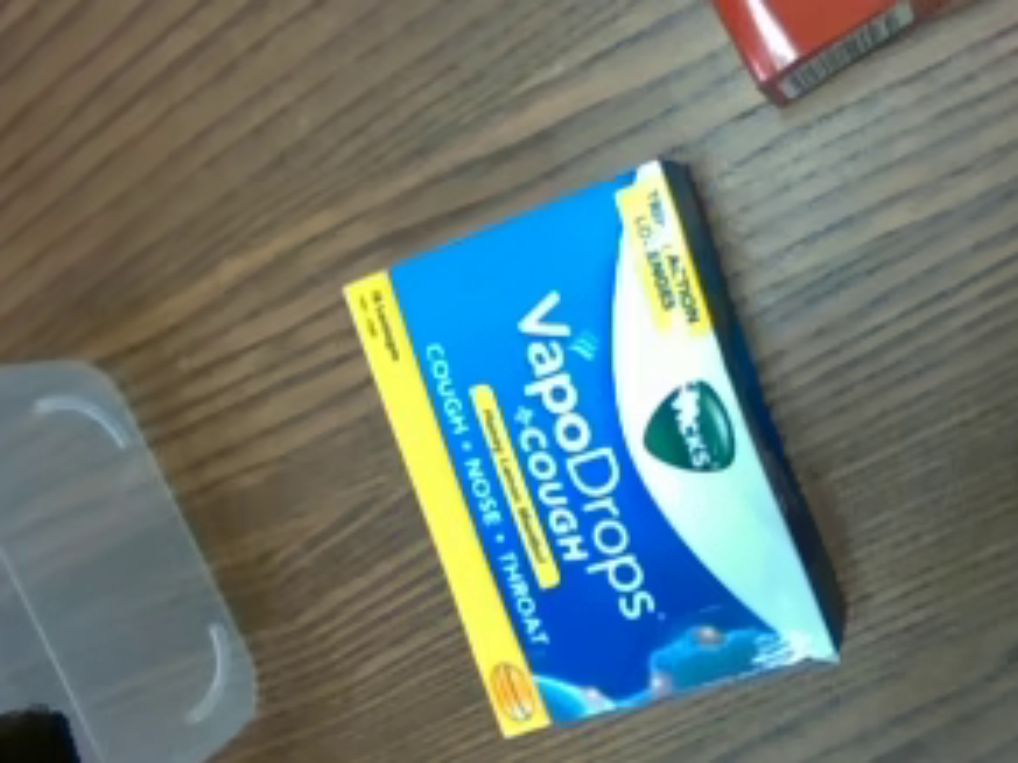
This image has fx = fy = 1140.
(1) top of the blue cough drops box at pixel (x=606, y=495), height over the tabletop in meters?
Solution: 0.03 meters
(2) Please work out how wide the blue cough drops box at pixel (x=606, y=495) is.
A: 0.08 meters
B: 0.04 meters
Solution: A: 0.08 meters
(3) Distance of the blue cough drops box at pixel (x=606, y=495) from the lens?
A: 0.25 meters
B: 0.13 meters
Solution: A: 0.25 meters
